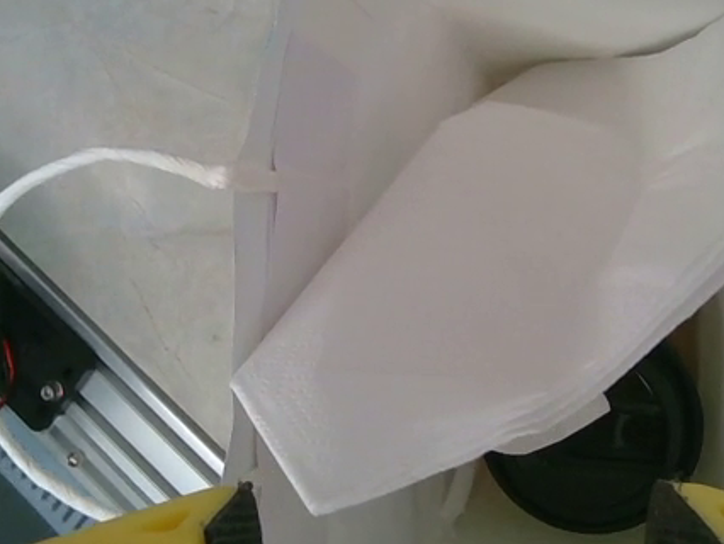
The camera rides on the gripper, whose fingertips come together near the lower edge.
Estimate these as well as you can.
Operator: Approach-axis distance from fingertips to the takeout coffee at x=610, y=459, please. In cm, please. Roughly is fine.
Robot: 13 centimetres
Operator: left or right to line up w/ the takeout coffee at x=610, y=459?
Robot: right
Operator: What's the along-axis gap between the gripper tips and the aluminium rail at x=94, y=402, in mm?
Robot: 299 millimetres
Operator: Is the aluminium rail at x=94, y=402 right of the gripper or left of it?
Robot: left
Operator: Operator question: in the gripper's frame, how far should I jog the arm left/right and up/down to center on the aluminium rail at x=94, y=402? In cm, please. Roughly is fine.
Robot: 24 centimetres left; 21 centimetres down
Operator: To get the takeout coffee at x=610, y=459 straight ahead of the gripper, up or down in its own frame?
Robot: down
